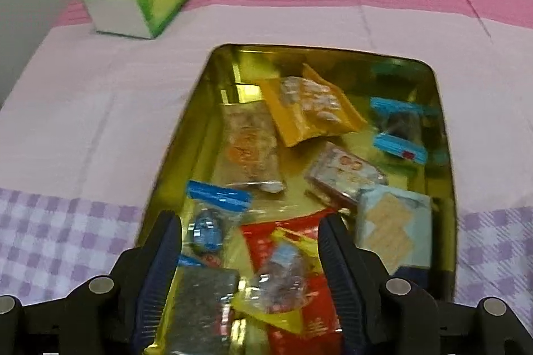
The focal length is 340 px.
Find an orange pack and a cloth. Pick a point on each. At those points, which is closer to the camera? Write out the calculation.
Orange pack: at (311, 110), depth ~ 24.2 cm
Cloth: at (68, 98), depth ~ 32.4 cm
Compare the depths: 24.2 < 32.4
Closer: orange pack
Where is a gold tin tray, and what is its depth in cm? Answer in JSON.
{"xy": [185, 143], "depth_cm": 23.1}
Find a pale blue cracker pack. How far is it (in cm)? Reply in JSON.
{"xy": [395, 227], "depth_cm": 18.2}
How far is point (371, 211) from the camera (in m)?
0.18
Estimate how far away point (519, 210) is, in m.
0.20
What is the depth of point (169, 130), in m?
0.28
